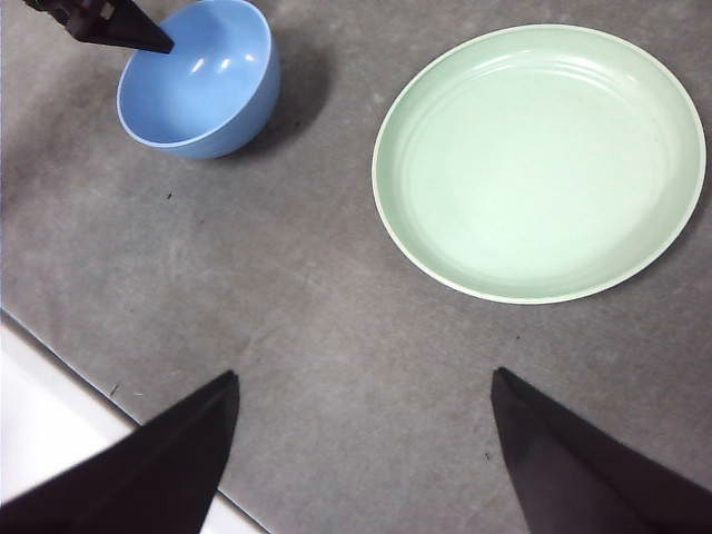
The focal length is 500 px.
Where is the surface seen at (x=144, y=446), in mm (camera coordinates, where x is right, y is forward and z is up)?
(-37, 85, -31)

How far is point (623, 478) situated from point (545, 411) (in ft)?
0.08

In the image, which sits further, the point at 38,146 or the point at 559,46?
the point at 38,146

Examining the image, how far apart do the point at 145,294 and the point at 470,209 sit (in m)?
0.26

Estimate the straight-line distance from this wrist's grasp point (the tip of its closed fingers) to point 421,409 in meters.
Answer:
0.20

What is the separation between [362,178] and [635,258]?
19.0cm

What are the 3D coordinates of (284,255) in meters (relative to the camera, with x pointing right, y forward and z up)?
(-0.060, 0.371, 0.007)

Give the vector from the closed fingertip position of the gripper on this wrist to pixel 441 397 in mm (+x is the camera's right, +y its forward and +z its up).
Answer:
(46, 185, -52)

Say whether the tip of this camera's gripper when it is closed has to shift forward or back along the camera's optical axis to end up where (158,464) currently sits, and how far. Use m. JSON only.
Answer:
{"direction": "back", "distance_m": 0.040}

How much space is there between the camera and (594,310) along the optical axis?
11.89 inches

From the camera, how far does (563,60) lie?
0.35 meters

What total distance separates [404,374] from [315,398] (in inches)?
2.41

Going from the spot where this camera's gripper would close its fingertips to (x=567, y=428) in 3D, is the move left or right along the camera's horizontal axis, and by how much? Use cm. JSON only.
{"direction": "right", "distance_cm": 3.5}

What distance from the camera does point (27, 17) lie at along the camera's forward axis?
0.56 meters

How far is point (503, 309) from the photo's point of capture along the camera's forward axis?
1.038 ft

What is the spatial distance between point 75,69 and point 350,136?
31.8cm

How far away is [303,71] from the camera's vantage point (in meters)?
0.43

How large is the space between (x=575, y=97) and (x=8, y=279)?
1.571 ft

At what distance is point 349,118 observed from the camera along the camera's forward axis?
0.40 metres

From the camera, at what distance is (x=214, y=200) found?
1.329 feet

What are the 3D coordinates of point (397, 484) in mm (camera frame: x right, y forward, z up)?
(19, 299, -130)

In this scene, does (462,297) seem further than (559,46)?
No

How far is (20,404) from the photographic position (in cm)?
38.7

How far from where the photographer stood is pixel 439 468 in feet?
0.97

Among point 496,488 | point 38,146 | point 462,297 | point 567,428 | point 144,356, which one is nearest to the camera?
point 567,428

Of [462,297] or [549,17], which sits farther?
[549,17]

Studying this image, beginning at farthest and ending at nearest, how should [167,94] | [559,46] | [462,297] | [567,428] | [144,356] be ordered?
[167,94] > [144,356] > [559,46] > [462,297] > [567,428]
